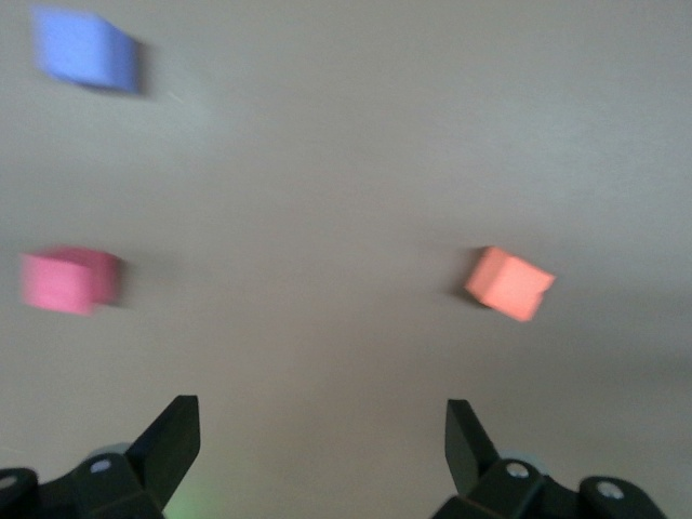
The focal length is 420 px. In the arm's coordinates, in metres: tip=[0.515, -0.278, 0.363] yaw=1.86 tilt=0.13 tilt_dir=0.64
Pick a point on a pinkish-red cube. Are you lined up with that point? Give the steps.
Pinkish-red cube: at (69, 280)
Where the gripper would land: (328, 253)
Error right in the image ~ -0.288 m
Error up in the image ~ -0.012 m
Image right, in the arm's axes = (cos(yaw), sin(yaw)) = (cos(1.86), sin(1.86)) = (-0.285, 0.958)
Image up, in the arm's axes = (-sin(yaw), cos(yaw)) = (-0.958, -0.285)
Move = error right * image right + error up * image up = -0.288 * (-0.285, 0.958) + (-0.012) * (-0.958, -0.285) = (0.094, -0.272) m
New position = tip + move = (0.515, -0.278) + (0.094, -0.272) = (0.609, -0.550) m
Length of the move = sqrt(0.094**2 + (-0.272)**2) = 0.288 m
Lined up (within 0.02 m)? 0.288 >= 0.02, so no
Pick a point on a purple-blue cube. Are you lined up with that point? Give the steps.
Purple-blue cube: at (87, 49)
Where the gripper would land: (328, 253)
Error right in the image ~ -0.229 m
Error up in the image ~ 0.223 m
Image right, in the arm's axes = (cos(yaw), sin(yaw)) = (cos(1.86), sin(1.86)) = (-0.285, 0.958)
Image up, in the arm's axes = (-sin(yaw), cos(yaw)) = (-0.958, -0.285)
Move = error right * image right + error up * image up = -0.229 * (-0.285, 0.958) + 0.223 * (-0.958, -0.285) = (-0.148, -0.283) m
New position = tip + move = (0.515, -0.278) + (-0.148, -0.283) = (0.367, -0.561) m
Length of the move = sqrt((-0.148)**2 + (-0.283)**2) = 0.319 m
Lined up (within 0.02 m)? 0.319 >= 0.02, so no
